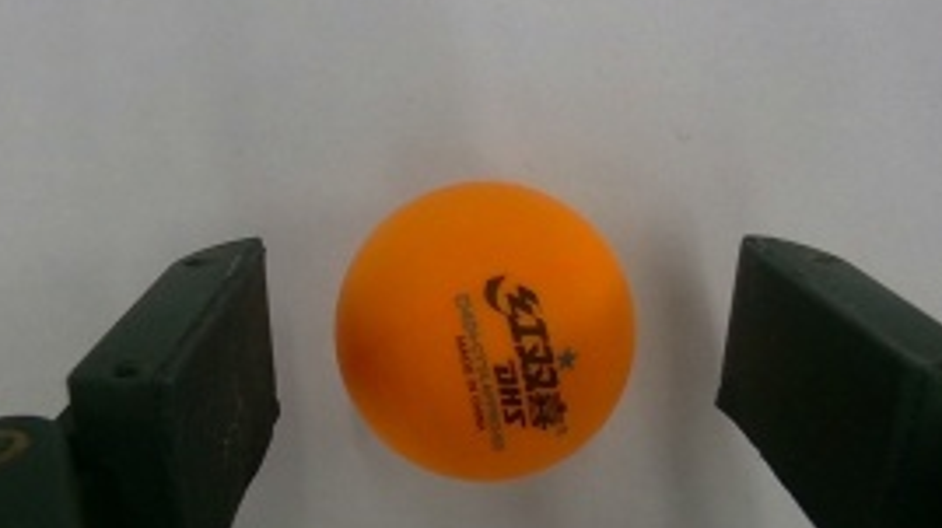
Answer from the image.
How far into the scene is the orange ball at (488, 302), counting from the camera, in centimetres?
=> 8.6 cm
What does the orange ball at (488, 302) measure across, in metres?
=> 0.037 m
